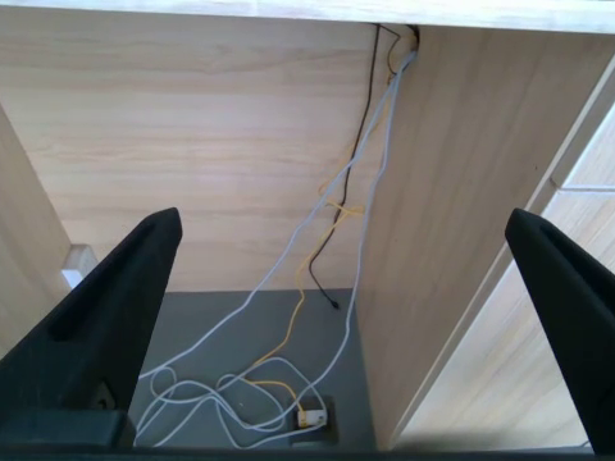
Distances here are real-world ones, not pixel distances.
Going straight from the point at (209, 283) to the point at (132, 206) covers 12 in.
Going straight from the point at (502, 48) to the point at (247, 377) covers 34 in.
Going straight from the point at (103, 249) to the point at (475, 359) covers 34 in.
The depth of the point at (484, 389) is 24 in.
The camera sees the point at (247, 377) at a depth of 40 in.
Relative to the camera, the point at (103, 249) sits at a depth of 40 in.
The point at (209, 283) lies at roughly 45 in from the camera.
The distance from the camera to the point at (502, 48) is 17 in.
